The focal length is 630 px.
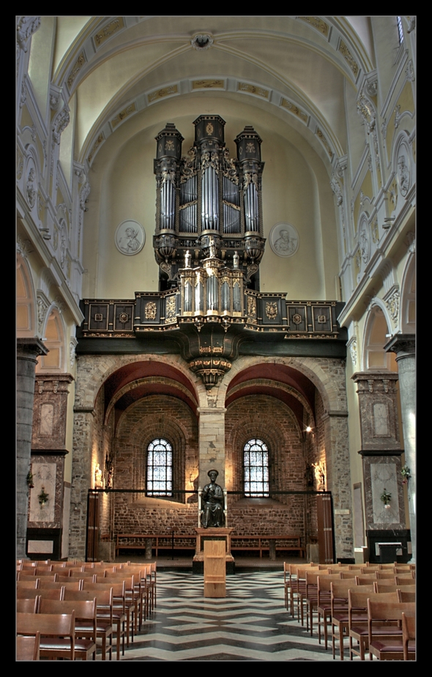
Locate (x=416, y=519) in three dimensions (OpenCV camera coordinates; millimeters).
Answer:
(1092, 983, 3451)

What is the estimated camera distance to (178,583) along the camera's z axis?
14516 millimetres

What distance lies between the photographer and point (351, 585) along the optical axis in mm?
7391

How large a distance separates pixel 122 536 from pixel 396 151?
1559 cm

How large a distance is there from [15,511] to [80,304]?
1510 centimetres

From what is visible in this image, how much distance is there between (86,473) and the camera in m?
17.3

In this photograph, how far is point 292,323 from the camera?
18.4 m

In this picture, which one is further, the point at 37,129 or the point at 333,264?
the point at 333,264

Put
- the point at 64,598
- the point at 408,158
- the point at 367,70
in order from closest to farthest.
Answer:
1. the point at 64,598
2. the point at 408,158
3. the point at 367,70

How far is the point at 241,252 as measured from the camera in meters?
18.6

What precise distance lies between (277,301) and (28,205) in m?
8.47

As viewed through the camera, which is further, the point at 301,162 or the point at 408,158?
the point at 301,162

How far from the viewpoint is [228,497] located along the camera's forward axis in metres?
23.0

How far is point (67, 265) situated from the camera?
1697 centimetres

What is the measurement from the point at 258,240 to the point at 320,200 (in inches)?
122

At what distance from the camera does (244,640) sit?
7.32 metres

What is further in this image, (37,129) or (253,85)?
(253,85)

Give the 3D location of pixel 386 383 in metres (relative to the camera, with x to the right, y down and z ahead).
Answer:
(4.41, 1.16, 16.44)

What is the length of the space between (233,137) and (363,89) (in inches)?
308

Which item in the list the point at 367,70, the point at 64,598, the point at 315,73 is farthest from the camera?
the point at 315,73

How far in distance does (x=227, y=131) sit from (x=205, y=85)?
1693 mm

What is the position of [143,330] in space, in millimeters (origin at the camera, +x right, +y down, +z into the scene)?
(-2024, -224, 17641)

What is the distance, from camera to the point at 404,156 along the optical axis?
40.0 ft
